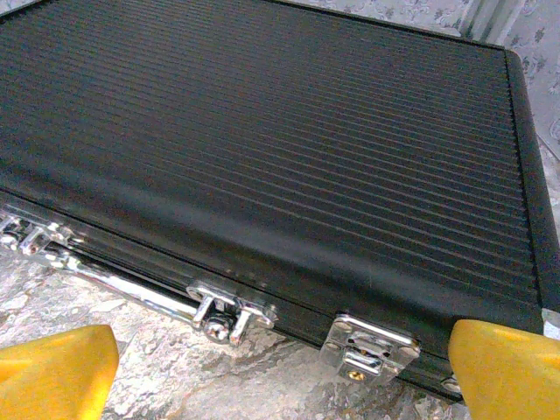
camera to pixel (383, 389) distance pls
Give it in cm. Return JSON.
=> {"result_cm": 14.3}
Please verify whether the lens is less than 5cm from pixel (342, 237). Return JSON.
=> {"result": false}
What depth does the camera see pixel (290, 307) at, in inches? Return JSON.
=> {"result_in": 4.5}
